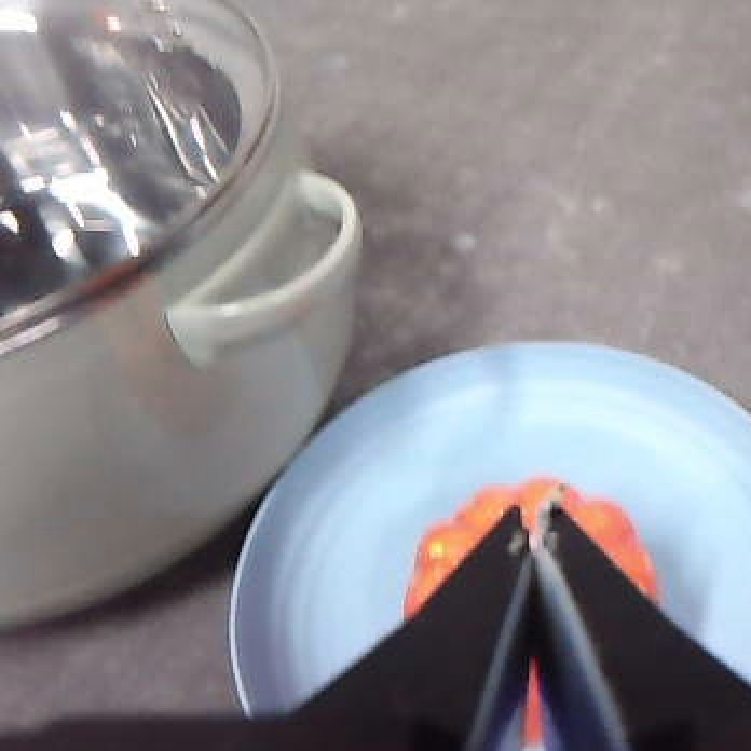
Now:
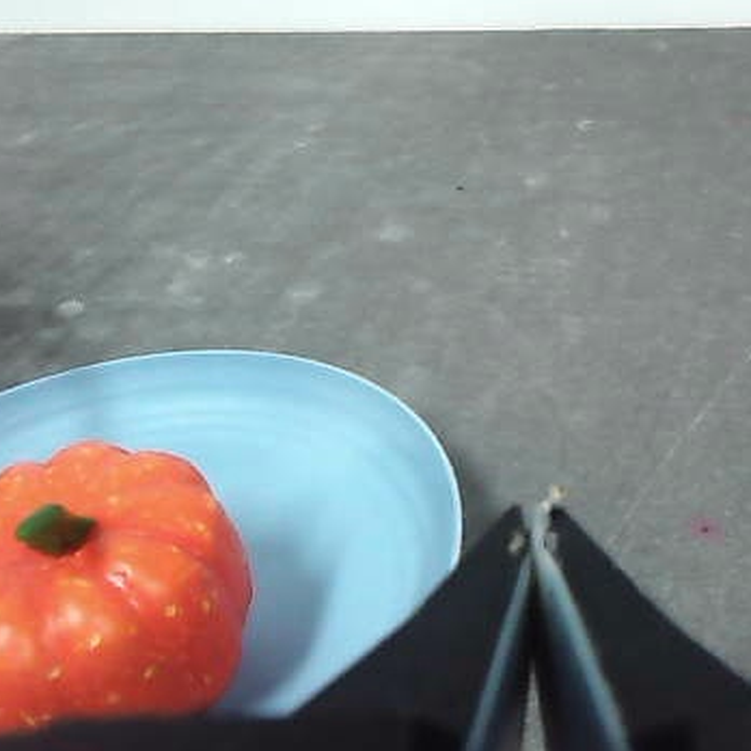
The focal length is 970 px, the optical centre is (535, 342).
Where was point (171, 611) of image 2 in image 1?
hidden
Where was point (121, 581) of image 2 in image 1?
hidden
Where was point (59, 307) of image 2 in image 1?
[454, 240]
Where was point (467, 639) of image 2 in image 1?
on the gripper
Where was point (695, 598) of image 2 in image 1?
out of view
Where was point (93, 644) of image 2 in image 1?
hidden
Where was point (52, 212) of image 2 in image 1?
[435, 117]
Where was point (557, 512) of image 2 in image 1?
on the gripper
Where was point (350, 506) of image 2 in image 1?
[722, 526]
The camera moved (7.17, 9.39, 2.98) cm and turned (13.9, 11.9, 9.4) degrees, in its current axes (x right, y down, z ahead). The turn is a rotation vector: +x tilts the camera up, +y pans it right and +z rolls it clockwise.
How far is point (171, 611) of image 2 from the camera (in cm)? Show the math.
Match in image 1: hidden, so can't triangulate
Depth ≈ 21.7 cm
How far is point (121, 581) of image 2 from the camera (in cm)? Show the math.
Match in image 1: hidden, so can't triangulate
Depth ≈ 21.6 cm
